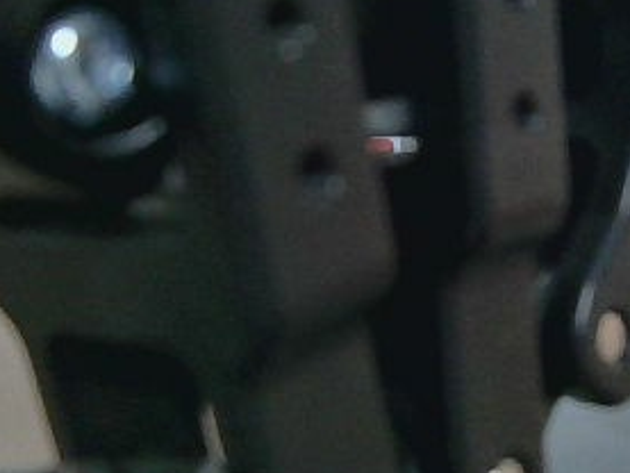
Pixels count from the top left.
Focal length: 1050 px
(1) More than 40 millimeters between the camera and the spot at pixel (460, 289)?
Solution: yes
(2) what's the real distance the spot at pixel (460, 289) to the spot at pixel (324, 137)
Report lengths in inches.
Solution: roughly 1.0 inches
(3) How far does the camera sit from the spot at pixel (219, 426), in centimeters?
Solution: roughly 8.5 centimeters
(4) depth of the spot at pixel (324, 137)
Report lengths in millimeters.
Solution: roughly 80 millimeters
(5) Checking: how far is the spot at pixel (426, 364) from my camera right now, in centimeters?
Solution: roughly 9.9 centimeters
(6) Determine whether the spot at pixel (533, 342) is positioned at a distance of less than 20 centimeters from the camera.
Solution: yes
